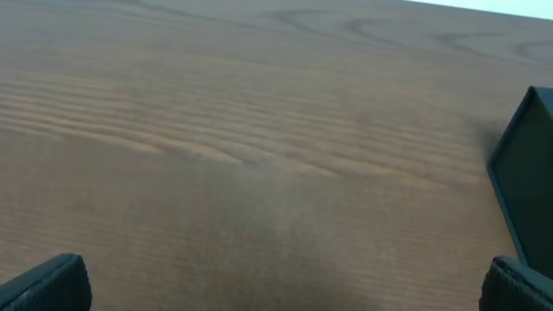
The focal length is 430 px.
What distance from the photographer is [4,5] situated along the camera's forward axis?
0.469 meters

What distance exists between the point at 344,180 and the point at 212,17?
10.82 inches

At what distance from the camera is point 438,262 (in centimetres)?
28.1

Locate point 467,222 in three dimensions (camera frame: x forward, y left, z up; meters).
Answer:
(0.307, -0.136, -0.048)

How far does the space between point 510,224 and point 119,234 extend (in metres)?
0.267

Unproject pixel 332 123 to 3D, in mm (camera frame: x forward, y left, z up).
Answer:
(371, -49, 28)

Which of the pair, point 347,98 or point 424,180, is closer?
point 424,180

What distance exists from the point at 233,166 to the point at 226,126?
0.046 metres

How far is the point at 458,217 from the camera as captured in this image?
309 millimetres

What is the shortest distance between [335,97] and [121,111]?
19.1 cm

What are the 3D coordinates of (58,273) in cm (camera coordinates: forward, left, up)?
(8.6, 4.3, -2.3)

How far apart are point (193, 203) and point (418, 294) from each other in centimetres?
15.6

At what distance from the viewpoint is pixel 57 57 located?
0.408 meters

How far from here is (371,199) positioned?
0.314m

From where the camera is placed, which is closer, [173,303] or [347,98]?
[173,303]

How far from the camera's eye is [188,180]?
1.025 feet

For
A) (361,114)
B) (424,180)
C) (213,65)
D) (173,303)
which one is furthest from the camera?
(213,65)

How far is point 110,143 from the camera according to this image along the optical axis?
0.333m

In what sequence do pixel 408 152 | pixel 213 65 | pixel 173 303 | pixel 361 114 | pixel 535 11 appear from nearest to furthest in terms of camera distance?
pixel 173 303 → pixel 408 152 → pixel 361 114 → pixel 213 65 → pixel 535 11

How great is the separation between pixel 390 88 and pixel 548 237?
0.682 ft

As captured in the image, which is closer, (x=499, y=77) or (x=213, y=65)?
(x=213, y=65)

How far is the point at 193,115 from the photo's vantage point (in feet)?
1.195

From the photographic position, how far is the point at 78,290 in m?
0.095
